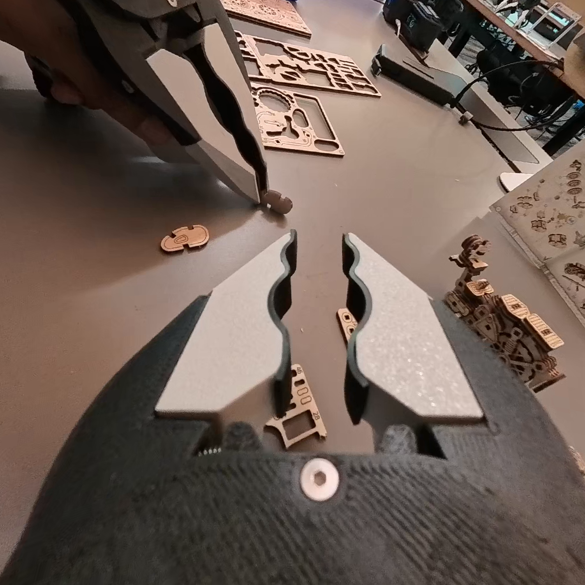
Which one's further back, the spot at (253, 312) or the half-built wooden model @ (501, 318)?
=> half-built wooden model @ (501, 318)
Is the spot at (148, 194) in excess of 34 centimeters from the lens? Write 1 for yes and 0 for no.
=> 0
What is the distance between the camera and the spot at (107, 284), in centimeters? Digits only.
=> 16.9
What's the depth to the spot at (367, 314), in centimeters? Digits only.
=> 8.8
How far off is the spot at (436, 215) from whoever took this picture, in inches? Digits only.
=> 11.7
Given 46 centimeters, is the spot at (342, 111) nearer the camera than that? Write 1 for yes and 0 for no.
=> 1
